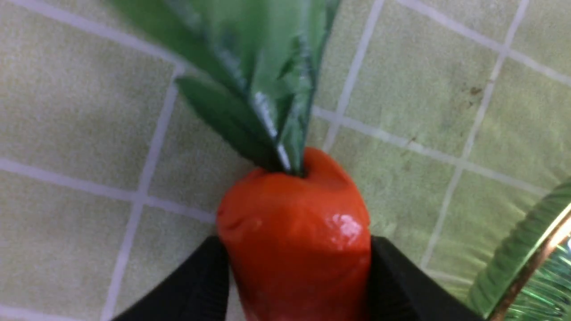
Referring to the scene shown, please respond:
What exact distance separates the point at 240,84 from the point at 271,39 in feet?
0.049

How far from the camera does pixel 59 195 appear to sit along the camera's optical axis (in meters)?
0.110

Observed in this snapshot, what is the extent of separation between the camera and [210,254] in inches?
3.94

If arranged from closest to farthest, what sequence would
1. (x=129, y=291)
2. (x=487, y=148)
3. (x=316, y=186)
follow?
1. (x=316, y=186)
2. (x=129, y=291)
3. (x=487, y=148)

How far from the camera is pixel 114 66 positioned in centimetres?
10.8

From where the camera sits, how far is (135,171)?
11.4 centimetres

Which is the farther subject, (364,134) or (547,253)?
(364,134)

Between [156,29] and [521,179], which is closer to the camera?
[156,29]

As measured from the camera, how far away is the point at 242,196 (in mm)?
98

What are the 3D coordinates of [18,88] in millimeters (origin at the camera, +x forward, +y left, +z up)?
(104, 69, 20)

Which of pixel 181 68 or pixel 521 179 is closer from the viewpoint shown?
pixel 181 68

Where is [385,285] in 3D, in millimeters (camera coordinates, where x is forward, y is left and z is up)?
(94, -23, -28)

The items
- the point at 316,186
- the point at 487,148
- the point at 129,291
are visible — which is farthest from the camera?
the point at 487,148

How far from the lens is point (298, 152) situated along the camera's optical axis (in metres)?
0.102

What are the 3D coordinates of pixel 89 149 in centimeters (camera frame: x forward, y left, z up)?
(11.0, 5.4, 0.5)

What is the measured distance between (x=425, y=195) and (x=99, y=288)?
4.19 inches

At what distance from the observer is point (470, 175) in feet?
0.461

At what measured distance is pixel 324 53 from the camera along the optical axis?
0.121 meters

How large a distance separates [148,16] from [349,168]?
0.240ft

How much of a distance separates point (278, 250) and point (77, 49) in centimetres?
7.3

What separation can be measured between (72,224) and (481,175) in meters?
0.131

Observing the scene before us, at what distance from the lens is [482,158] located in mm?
140

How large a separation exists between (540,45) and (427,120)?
0.160ft
